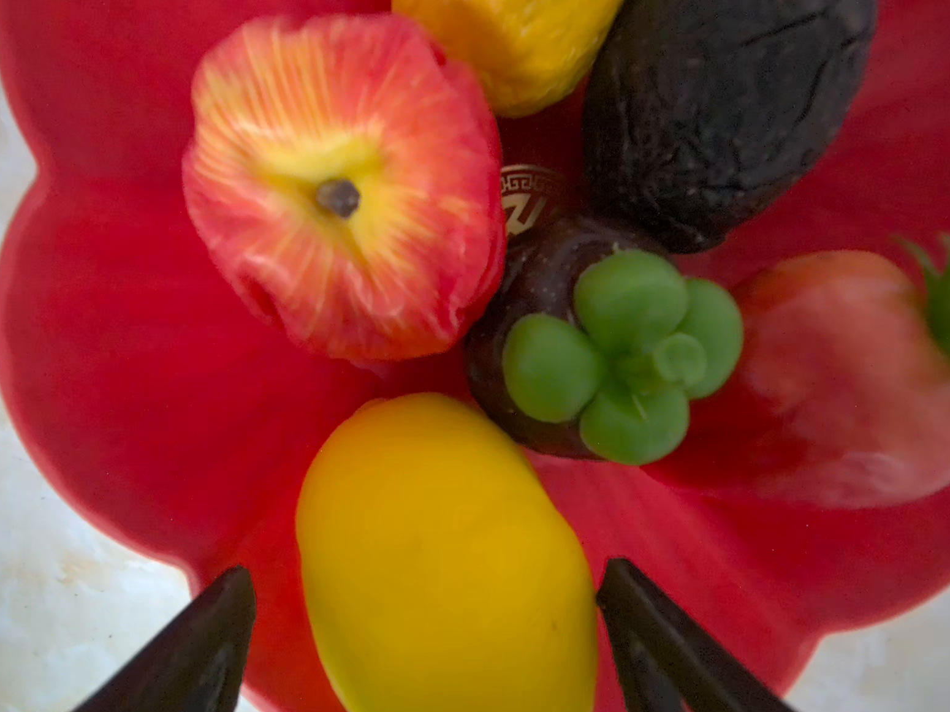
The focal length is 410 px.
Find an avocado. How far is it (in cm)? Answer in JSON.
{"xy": [722, 87], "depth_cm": 8.3}
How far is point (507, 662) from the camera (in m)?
0.075
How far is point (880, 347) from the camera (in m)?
0.086
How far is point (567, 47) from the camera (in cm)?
9.0
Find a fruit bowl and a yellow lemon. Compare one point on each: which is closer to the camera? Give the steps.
Fruit bowl: pixel (175, 415), depth ≈ 10.4 cm
Yellow lemon: pixel (449, 588), depth ≈ 7.7 cm
Compare the depths: 7.7 < 10.4
Answer: yellow lemon
